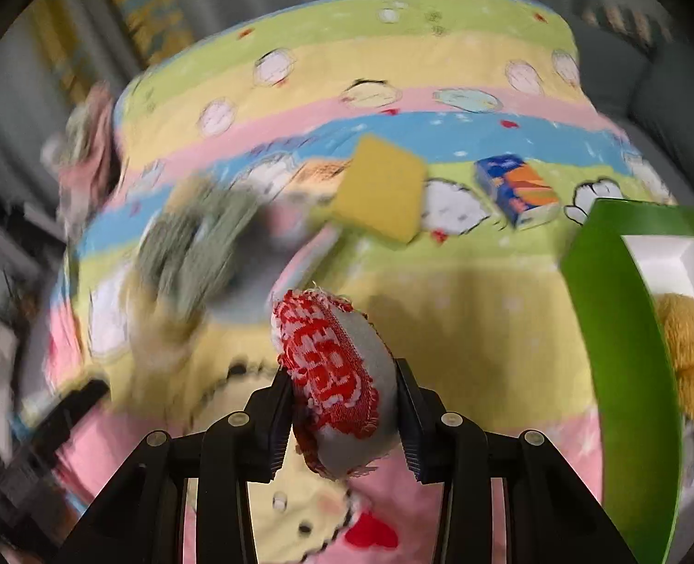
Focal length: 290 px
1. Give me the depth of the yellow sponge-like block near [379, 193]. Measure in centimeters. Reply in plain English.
The estimated depth of the yellow sponge-like block near [379, 193] from the camera is 20.4 centimetres.
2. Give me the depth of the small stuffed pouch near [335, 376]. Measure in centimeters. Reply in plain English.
The estimated depth of the small stuffed pouch near [335, 376] from the camera is 9.1 centimetres.
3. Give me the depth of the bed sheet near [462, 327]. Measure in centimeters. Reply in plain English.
The estimated depth of the bed sheet near [462, 327] from the camera is 17.2 centimetres.
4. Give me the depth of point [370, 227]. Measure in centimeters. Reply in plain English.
The estimated depth of point [370, 227] from the camera is 20.1 centimetres.
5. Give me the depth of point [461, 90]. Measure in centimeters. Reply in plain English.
The estimated depth of point [461, 90] from the camera is 35.3 centimetres.
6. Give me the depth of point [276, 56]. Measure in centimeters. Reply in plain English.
The estimated depth of point [276, 56] from the camera is 37.1 centimetres.
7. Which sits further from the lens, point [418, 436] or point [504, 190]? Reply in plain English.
Of the pair point [504, 190] and point [418, 436], the one farther out is point [504, 190].
